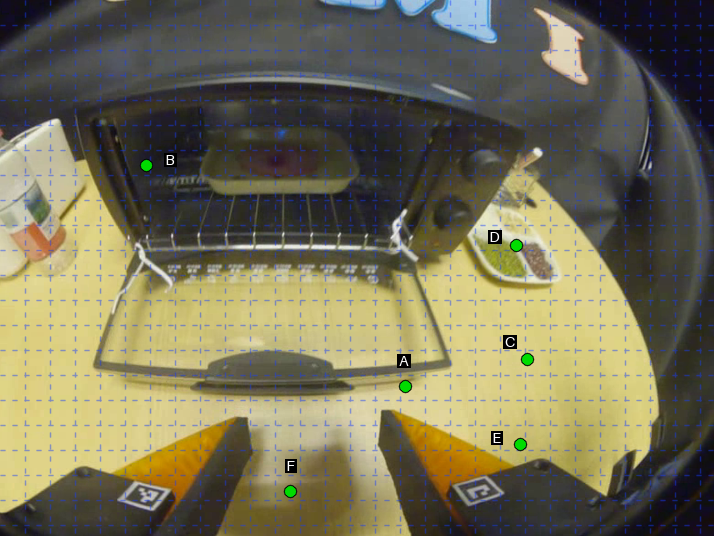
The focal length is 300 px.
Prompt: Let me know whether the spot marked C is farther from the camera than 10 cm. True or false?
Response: true

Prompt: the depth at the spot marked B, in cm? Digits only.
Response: 20

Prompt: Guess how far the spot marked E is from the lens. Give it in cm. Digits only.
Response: 21

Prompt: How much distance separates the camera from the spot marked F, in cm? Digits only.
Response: 15

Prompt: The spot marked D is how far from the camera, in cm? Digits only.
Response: 39

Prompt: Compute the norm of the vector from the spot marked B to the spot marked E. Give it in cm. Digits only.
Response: 47

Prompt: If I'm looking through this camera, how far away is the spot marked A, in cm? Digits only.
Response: 23

